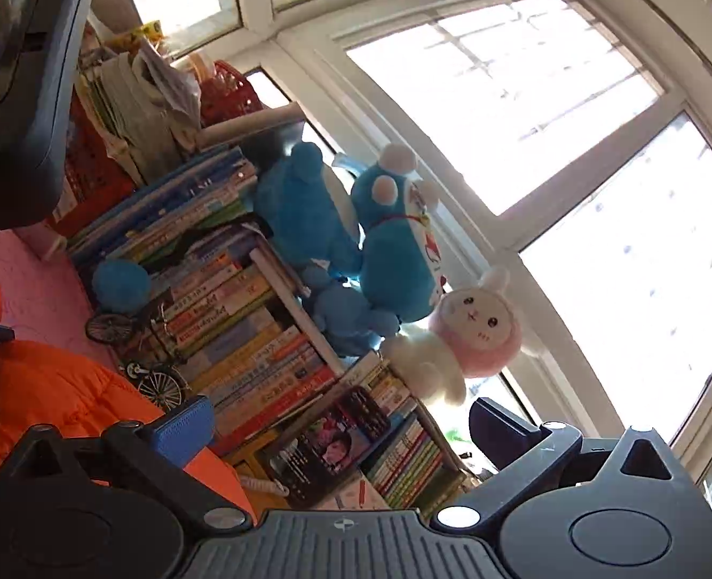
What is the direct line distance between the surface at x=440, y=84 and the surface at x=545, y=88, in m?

0.312 m

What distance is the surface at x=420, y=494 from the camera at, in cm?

49.8 cm

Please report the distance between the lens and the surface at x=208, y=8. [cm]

66.0 cm

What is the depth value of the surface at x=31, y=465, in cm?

5.9 cm

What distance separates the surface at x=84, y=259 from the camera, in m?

0.446 m

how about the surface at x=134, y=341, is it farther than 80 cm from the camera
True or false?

False

